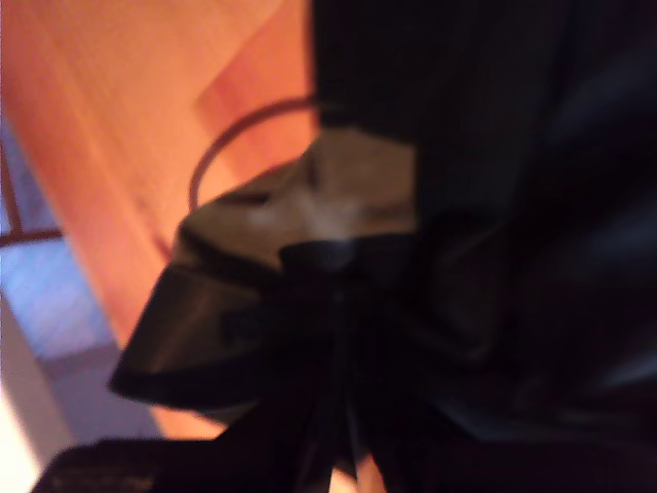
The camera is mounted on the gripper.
Check whether the distance from the camera to point <214, 42> exceeds 3 in.
a. No
b. Yes
Answer:
b
How much is the distance from point <214, 42> to point <518, 477>?
a. 16 in
b. 6 in
c. 3 in
d. 9 in
Answer:
b
From the camera's point of view, is point <98, 133> or point <518, 477> farther away?
a. point <98, 133>
b. point <518, 477>
Answer:
a
